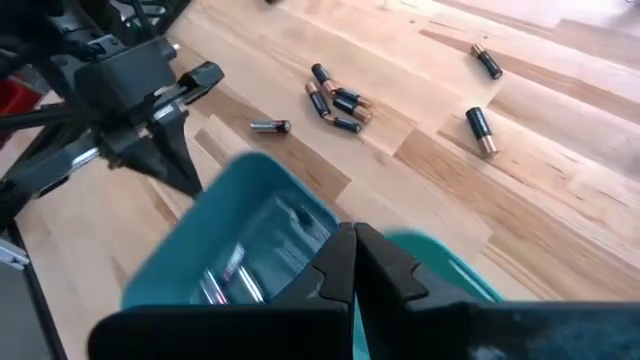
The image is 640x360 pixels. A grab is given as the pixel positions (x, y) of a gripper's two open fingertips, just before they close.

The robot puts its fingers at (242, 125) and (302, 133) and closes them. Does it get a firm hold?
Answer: No

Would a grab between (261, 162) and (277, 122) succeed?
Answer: No

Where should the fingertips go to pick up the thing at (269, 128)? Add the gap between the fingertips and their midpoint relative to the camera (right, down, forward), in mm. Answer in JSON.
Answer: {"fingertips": [[268, 141], [274, 116]], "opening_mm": 33, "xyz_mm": [-67, -64, 399]}

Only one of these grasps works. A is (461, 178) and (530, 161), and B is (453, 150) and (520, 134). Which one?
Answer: B

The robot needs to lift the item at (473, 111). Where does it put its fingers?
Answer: [[462, 140], [500, 127]]

